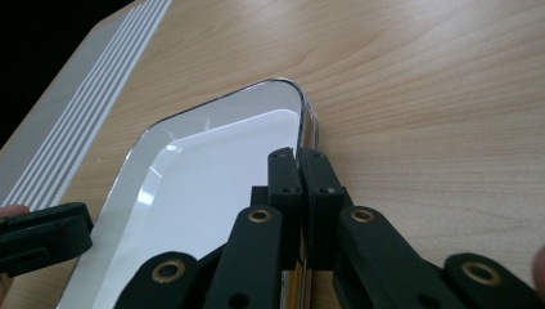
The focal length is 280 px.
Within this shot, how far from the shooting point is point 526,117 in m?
0.119

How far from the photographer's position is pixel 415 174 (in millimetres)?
130

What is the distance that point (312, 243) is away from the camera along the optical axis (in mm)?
76

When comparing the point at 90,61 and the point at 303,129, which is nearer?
the point at 303,129

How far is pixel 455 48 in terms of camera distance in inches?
6.03

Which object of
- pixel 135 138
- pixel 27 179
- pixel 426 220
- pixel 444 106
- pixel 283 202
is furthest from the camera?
pixel 27 179

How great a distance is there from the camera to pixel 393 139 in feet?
0.472

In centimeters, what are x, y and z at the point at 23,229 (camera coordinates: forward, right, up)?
(16.1, -14.4, -4.4)

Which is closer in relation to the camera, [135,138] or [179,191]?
[179,191]

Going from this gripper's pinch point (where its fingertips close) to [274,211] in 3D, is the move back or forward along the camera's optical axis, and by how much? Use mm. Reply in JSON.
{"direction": "back", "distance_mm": 42}

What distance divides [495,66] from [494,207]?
0.074 metres

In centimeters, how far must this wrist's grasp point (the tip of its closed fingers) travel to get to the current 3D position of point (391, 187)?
5.2

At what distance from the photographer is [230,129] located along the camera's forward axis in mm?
194

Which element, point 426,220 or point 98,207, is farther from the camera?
point 98,207

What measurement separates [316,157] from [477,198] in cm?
7.3

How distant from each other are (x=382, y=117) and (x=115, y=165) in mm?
248

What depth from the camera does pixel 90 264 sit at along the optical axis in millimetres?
182

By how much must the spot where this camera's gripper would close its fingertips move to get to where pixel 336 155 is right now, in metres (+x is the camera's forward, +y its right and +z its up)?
(0.044, 0.027, 0.006)

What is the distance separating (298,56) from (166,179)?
0.139 metres

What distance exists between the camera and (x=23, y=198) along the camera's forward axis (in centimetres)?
34.0

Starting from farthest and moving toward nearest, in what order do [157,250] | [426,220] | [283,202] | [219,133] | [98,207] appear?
[98,207] → [219,133] → [157,250] → [426,220] → [283,202]

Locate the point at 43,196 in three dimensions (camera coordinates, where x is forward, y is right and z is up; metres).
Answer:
(0.318, -0.263, -0.048)

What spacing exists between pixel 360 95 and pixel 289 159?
9.6 cm

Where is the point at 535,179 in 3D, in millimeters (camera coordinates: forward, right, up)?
(107, 101, -10)

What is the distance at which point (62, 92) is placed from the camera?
51.0 centimetres

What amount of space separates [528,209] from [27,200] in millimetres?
452

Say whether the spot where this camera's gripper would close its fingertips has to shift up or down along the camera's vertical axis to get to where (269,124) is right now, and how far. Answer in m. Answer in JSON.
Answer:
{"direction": "up", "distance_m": 0.025}
